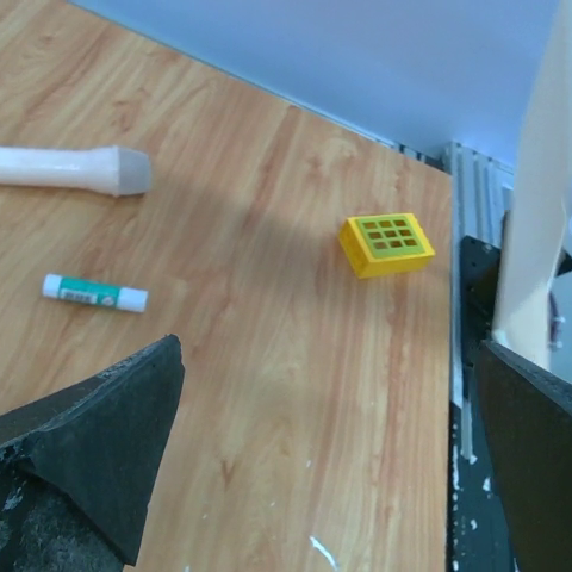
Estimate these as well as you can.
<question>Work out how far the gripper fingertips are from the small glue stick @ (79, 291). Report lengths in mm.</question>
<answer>351 mm</answer>
